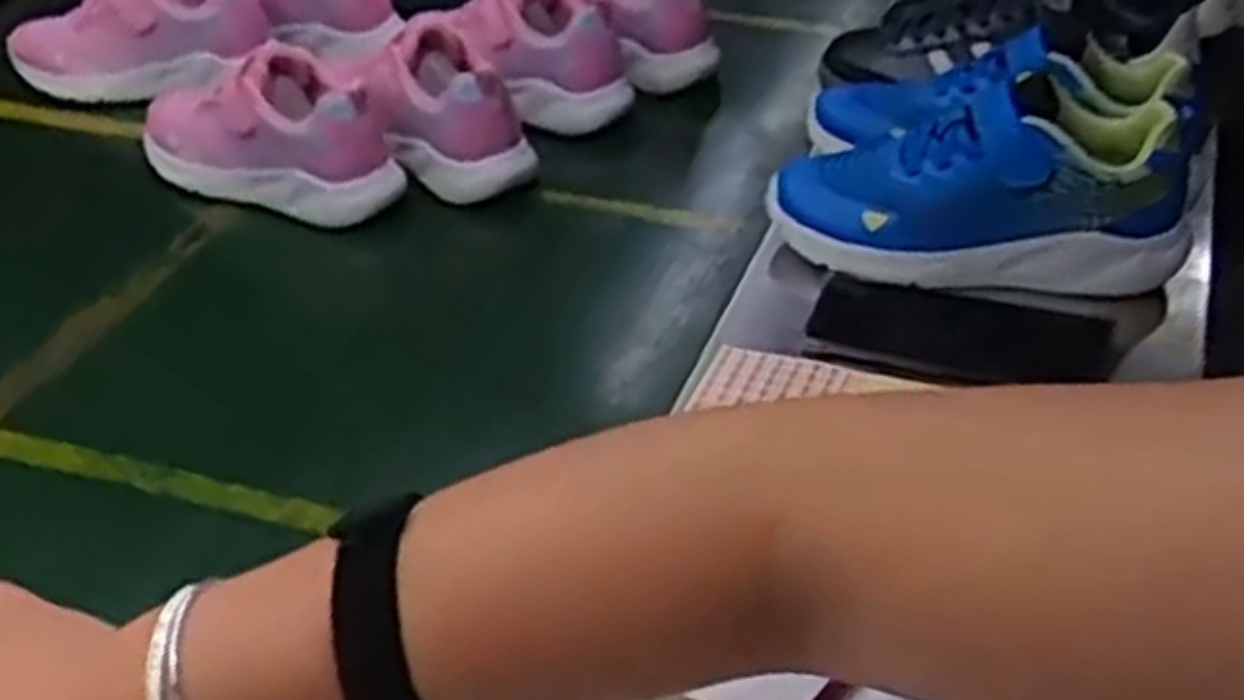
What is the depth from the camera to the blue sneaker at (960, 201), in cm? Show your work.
Edge pixels: (774, 174), (1198, 201)
Actual span across the view ≈ 25.1 cm
Span in the image = √((1198 − 774)² + (201 − 174)²) = 425 px
Focal length ≈ 1330 px
Distance from the camera = focal length × actual span / span in the image = 1330 × 25.1 / 425 = 78.5 cm
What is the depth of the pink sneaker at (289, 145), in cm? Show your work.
Edge pixels: (148, 108), (406, 176)
Actual span across the view ≈ 18.3 cm
Span in the image = √((406 − 148)² + (176 − 108)²) = 267 px
Distance from the camera = focal length × actual span / span in the image = 1330 × 18.3 / 267 = 91.2 cm
